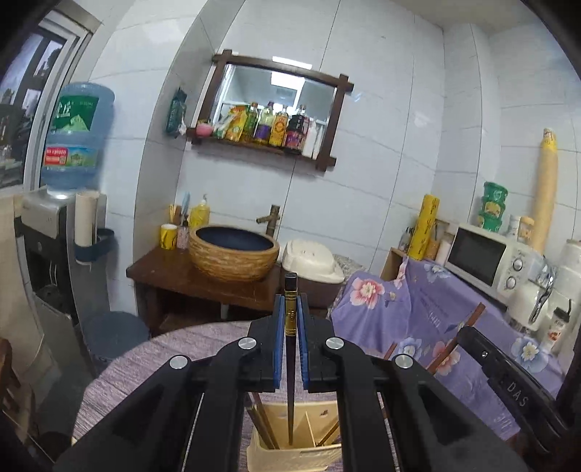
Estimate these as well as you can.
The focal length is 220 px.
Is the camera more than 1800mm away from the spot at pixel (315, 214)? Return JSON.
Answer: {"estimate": false}
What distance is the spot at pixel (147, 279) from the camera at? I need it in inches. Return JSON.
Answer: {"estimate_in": 27.4}
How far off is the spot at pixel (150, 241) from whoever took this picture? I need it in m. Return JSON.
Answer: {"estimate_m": 0.866}
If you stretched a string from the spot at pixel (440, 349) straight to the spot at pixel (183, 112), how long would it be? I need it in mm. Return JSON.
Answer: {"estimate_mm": 1434}
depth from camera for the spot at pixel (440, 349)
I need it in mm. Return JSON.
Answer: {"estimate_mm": 667}
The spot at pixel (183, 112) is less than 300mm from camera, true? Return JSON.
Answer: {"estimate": false}
